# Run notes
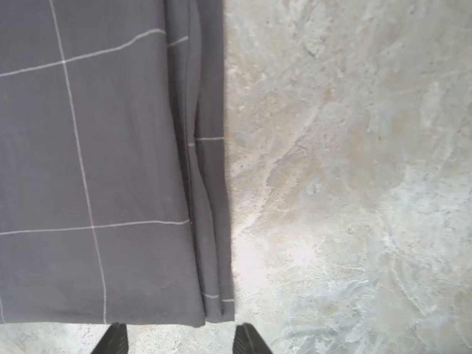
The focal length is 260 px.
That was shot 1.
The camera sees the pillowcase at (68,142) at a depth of 16 cm.
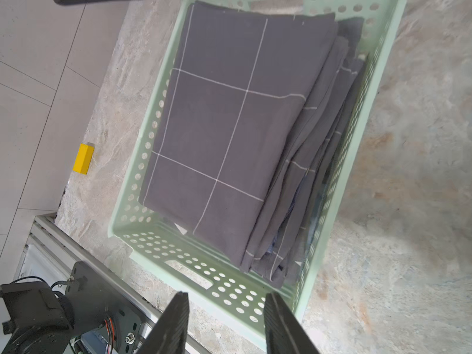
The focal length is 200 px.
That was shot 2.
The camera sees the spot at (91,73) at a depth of 51 cm.
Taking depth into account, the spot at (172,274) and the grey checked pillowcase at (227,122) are 17 cm apart.
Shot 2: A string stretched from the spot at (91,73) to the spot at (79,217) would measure 34 cm.
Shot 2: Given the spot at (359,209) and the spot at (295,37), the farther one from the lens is the spot at (359,209).
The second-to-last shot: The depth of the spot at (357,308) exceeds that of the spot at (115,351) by 11 cm.
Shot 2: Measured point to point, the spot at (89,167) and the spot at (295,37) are 48 cm apart.
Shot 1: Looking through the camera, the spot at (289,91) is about 16 cm away.
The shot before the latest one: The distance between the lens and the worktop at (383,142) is 17 cm.
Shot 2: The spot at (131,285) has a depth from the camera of 34 cm.
